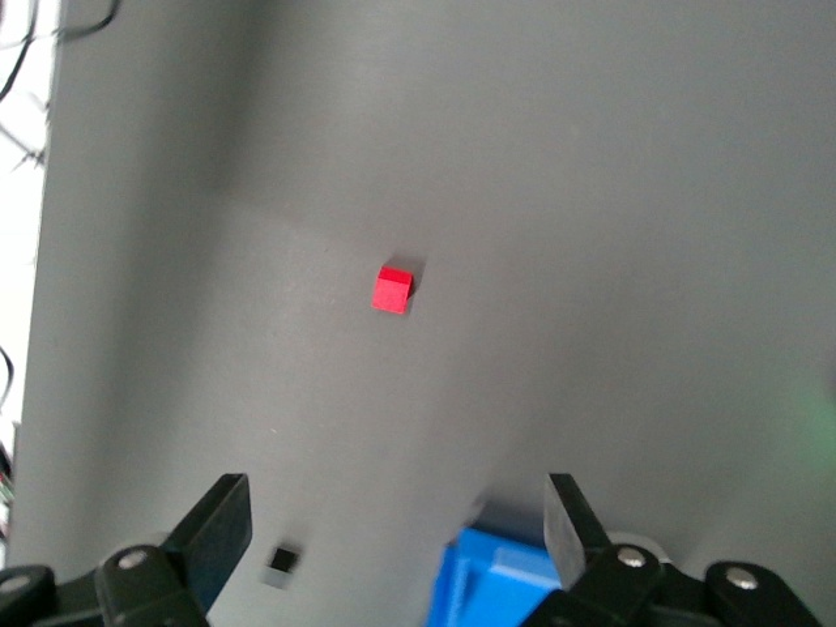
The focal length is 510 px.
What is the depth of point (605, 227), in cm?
54.2
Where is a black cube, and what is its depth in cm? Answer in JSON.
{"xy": [278, 563], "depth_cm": 71.4}
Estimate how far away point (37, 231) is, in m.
0.583
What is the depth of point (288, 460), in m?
0.669
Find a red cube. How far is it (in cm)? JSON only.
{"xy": [392, 290], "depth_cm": 54.1}
